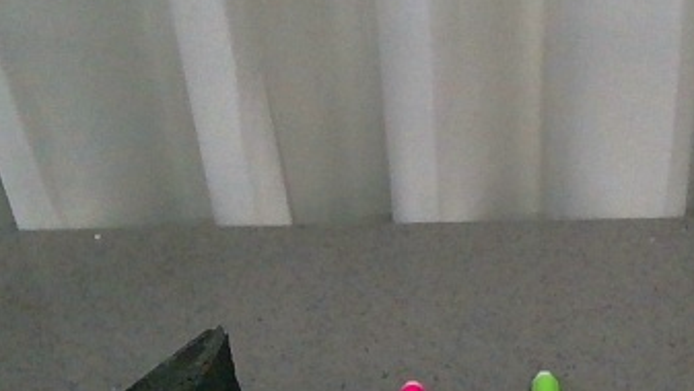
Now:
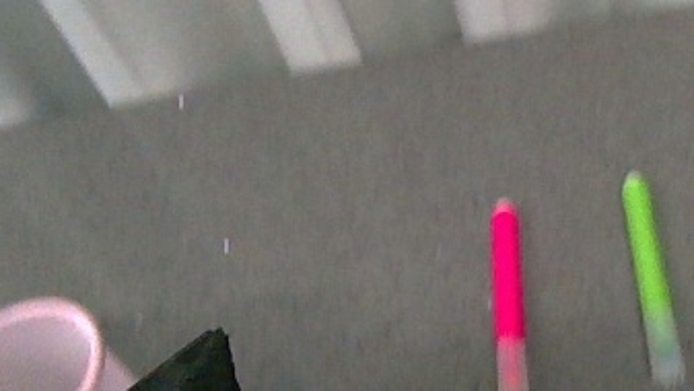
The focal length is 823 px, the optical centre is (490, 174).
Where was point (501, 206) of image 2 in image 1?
[411, 382]
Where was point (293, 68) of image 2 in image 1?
[220, 221]
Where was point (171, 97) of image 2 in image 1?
[88, 231]
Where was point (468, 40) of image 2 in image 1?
[399, 219]
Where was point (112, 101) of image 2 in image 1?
[23, 226]
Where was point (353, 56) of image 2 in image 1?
[283, 218]
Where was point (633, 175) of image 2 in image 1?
[544, 372]
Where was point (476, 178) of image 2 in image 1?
[388, 353]
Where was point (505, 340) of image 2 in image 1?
out of view
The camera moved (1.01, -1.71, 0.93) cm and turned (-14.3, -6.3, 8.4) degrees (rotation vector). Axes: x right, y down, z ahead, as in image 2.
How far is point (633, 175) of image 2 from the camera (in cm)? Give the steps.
In image 1: (544, 372)
Lens distortion: small
Corrected for the turn = (544, 372) rotated by (14.3, 6.3, -8.4) degrees = (647, 148)
Disparity in y = 148 − 175 = -27 px
Pixels from centre = 148 − 174 = -26 px
Depth = (focal length × move down − pixels from centre × move ahead) ÷ disparity = (823 × (-1.71) − (-26) × 0.93) ÷ (-27) = (-1407.33 − (-24.18)) ÷ (-27) = -1383.15 ÷ (-27) = 51.2 cm
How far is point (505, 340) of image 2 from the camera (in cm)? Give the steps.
In image 1: out of view, so can't triangulate
Depth by eye ≈ 42.9 cm
